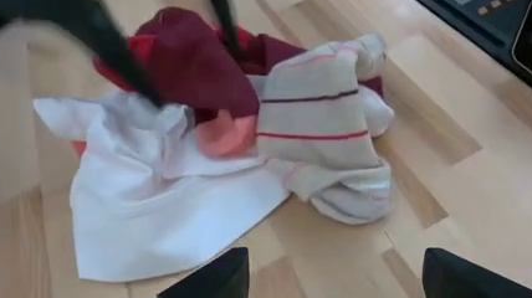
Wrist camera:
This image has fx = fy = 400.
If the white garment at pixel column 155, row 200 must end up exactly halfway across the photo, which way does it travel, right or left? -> right
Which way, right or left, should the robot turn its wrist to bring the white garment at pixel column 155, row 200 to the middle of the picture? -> left
